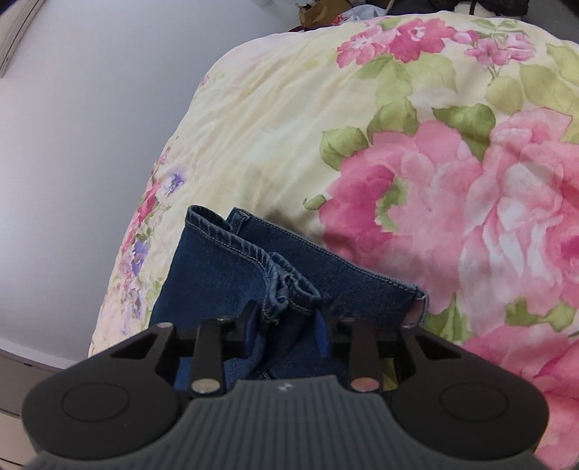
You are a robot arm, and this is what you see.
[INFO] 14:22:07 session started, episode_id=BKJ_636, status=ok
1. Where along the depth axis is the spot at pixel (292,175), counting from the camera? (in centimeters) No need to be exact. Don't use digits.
twenty-four centimetres
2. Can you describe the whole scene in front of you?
A dark blue piece of denim clothing lies folded on a cream fabric printed with large pink flowers and green leaves. My black gripper reaches in from the bottom of the view, with its jaws at the denim. A plain pale surface fills the upper left, and a few partly visible items sit at the top edge.
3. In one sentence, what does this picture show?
A black gripper is at a folded dark denim garment lying on a floral fabric.
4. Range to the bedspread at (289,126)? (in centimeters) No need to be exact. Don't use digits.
twenty-six centimetres
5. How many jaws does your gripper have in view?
Two jaws
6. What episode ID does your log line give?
The episode ID is BKJ_636.
